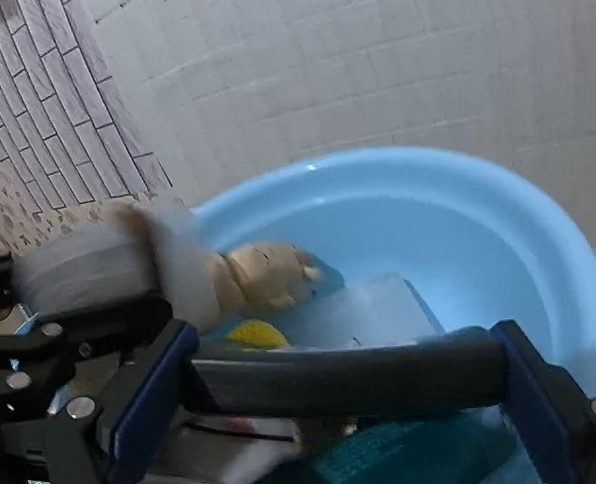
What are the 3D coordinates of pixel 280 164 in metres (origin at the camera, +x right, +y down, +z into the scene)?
(-0.035, -0.147, 0.764)

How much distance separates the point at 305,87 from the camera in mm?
643

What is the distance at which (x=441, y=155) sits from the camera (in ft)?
0.699

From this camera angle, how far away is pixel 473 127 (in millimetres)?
607

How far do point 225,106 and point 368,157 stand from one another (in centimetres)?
53.3

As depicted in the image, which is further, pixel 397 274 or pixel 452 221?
pixel 397 274

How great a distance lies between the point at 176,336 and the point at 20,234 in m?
1.537

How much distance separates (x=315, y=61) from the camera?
60.6 centimetres

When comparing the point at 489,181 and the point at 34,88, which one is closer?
the point at 489,181

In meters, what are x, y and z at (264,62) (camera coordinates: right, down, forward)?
(-0.060, -0.297, 0.630)

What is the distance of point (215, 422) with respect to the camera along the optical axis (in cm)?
14.6

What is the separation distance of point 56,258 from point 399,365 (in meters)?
0.127

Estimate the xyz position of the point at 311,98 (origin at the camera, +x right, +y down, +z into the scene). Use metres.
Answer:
(0.019, -0.241, 0.656)

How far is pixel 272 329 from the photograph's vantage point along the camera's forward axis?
0.216 metres

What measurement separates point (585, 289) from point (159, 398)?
0.136 metres

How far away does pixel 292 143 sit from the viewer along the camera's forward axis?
726mm

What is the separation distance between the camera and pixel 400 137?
65.9cm

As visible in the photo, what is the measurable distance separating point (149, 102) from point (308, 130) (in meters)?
0.330

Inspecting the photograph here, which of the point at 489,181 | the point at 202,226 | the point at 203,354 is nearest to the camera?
the point at 203,354

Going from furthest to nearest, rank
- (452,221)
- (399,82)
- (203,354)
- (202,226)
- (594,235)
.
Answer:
1. (594,235)
2. (399,82)
3. (202,226)
4. (452,221)
5. (203,354)

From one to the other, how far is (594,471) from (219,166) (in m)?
0.810

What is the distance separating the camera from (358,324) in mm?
230

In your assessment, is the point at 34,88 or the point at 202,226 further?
the point at 34,88
